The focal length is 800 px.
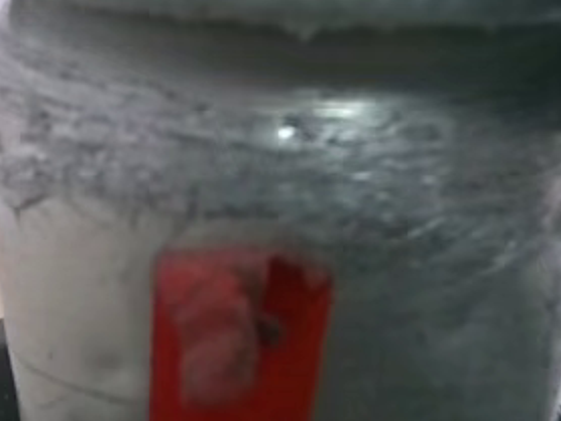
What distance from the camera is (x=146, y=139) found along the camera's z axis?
55 millimetres

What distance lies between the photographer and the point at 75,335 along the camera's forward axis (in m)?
0.055

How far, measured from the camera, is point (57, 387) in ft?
0.181

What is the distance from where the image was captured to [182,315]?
0.181 ft

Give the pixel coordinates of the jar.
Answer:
[293, 391]

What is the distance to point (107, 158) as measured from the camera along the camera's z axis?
5.5 cm

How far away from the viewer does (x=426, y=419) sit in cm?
5.5

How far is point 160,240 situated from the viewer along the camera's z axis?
5.5 centimetres
